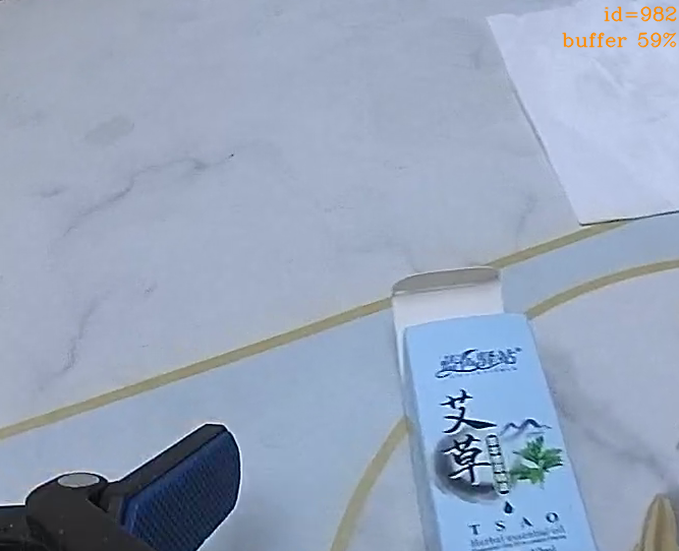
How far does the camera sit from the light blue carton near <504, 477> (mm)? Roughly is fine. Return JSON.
{"value_mm": 147}
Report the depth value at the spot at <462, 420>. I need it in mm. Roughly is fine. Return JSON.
{"value_mm": 157}
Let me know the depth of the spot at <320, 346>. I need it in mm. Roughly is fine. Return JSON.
{"value_mm": 216}
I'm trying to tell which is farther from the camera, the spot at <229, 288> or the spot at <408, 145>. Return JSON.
{"value": "spot at <408, 145>"}
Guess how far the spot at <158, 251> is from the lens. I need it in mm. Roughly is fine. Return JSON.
{"value_mm": 248}
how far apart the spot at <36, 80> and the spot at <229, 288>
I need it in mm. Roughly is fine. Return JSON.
{"value_mm": 176}
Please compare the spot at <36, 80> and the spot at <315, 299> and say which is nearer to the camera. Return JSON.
{"value": "spot at <315, 299>"}
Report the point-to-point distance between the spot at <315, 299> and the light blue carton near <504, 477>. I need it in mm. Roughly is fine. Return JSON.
{"value_mm": 96}
